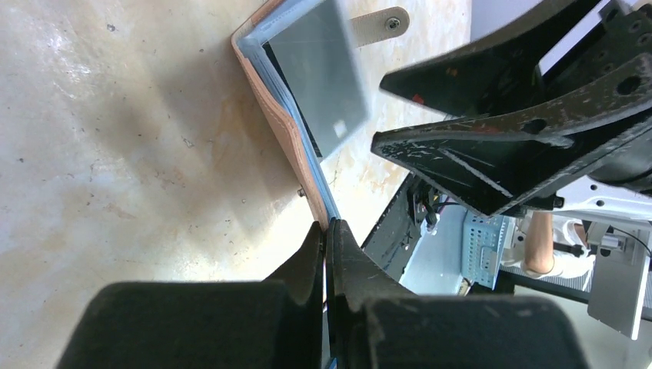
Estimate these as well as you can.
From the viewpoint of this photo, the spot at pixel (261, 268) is 7.9 inches away.
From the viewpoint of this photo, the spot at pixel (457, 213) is 28.3 inches away.
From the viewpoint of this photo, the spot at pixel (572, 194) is 14.8 inches away.
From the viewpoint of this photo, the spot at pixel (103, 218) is 4.7 inches away.
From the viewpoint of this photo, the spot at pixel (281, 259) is 8.5 inches away.
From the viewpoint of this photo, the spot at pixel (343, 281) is 3.3 inches away.
